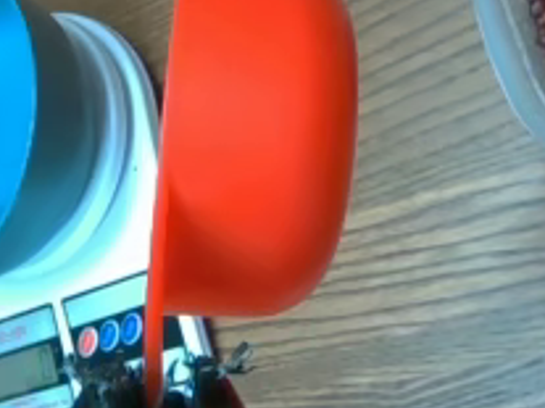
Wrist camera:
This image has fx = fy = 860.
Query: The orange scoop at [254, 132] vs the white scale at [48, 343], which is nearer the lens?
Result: orange scoop
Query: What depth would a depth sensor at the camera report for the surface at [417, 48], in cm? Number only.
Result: 38.1
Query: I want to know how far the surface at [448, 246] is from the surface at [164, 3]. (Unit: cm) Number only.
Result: 19.9
